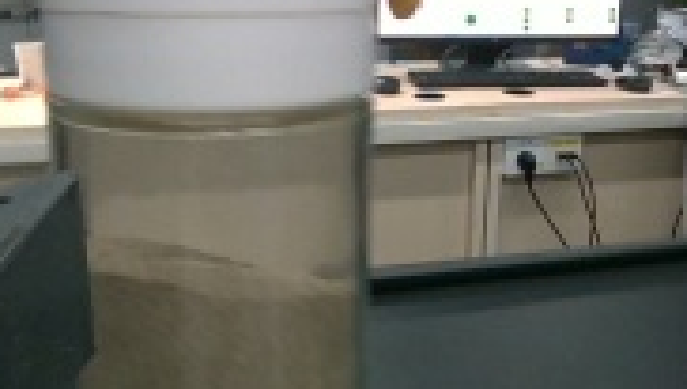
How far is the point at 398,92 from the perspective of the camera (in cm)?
156.2

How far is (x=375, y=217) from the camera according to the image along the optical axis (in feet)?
4.90

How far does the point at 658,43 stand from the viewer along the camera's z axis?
5.831 ft

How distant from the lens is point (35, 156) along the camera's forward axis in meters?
1.30

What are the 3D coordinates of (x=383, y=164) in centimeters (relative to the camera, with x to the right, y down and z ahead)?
(7.0, -5.5, 145.7)

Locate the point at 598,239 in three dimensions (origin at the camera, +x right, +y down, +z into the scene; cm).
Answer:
(50.0, 8.7, 161.9)

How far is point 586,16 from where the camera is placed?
1.73 metres

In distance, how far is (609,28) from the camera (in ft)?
5.66

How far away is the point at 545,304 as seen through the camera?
24.4 cm

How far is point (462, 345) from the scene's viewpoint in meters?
0.22

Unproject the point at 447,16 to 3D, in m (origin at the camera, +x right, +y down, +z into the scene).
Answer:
(0.227, -0.390, 1.778)

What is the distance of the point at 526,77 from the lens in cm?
169.2

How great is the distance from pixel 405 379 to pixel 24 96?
145.4cm
